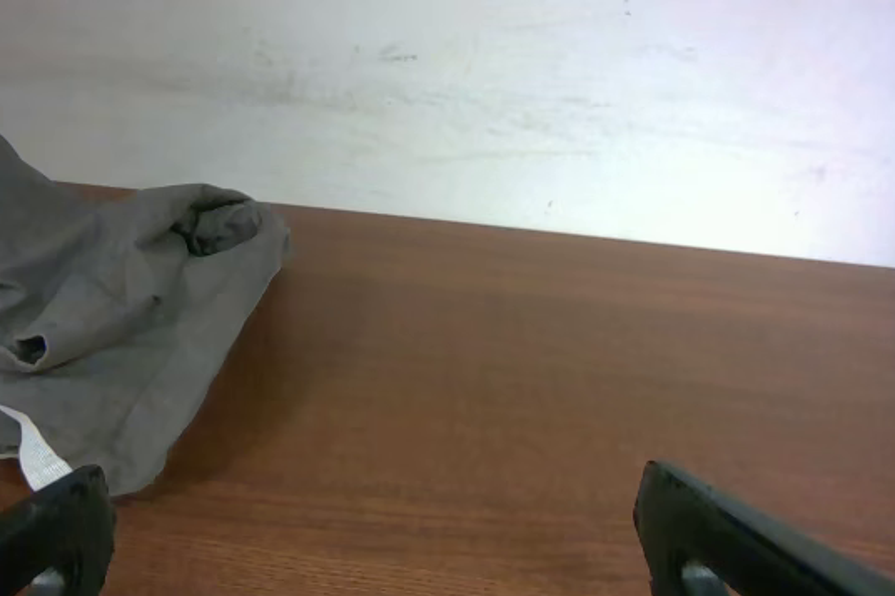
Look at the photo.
**Question:** i need the depth for the grey garment @ [116, 284]
(in millimeters) Reply in plain English.
**Answer:** About 295 millimeters from the camera.

**Question:** does the gripper need to shift left to line up with the grey garment @ [116, 284]
True or false?
**Answer:** True.

